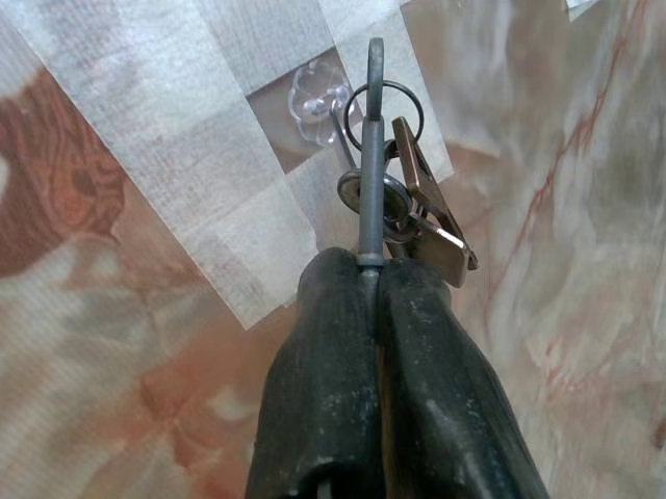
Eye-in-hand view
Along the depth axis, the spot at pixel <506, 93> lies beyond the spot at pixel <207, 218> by 70 mm.
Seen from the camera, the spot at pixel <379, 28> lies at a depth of 132 mm.
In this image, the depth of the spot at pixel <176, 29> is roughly 98 mm.
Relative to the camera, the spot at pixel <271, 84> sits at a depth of 114 mm.
